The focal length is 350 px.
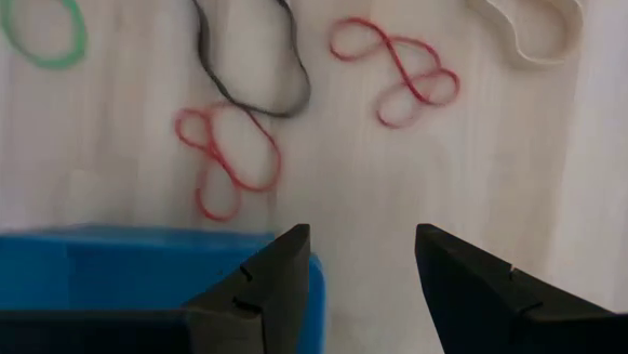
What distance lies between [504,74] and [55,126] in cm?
30.1

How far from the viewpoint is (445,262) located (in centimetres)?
8.2

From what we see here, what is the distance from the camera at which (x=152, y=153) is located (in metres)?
0.237

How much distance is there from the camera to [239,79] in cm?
23.2

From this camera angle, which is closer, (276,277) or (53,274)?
(276,277)

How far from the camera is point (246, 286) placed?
6.6 centimetres

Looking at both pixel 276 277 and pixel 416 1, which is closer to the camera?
pixel 276 277

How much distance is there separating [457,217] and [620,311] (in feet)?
0.429

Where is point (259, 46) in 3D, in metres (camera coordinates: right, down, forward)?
(-0.035, -0.086, 0.231)

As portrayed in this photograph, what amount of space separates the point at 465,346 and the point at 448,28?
209 mm

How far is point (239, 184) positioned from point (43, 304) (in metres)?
0.146

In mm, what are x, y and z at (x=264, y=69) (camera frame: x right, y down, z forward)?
(-33, -70, 231)

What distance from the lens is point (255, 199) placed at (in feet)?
0.772

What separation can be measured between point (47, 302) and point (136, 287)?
0.054 metres

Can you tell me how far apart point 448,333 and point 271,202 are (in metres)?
0.166

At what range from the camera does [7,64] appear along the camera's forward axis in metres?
0.238

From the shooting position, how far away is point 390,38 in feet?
0.744

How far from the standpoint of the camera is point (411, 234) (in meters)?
0.232

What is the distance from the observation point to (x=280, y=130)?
0.233 metres

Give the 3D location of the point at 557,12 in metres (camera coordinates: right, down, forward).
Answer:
(0.159, -0.107, 0.220)
